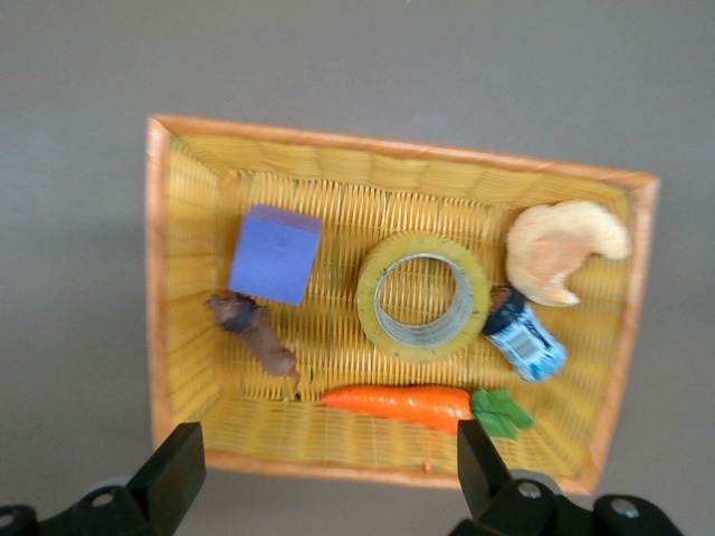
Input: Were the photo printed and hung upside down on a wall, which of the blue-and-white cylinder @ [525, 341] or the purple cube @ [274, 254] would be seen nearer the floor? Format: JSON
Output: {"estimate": "the purple cube"}
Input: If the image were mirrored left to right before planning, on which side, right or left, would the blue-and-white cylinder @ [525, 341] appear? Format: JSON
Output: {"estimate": "left"}
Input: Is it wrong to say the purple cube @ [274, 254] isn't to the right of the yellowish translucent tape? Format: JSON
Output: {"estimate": "no"}
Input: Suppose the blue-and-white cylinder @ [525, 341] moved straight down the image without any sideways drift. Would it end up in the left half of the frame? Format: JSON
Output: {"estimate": "no"}
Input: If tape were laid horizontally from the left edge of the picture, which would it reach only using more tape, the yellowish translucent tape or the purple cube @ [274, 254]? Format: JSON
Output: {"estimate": "the yellowish translucent tape"}
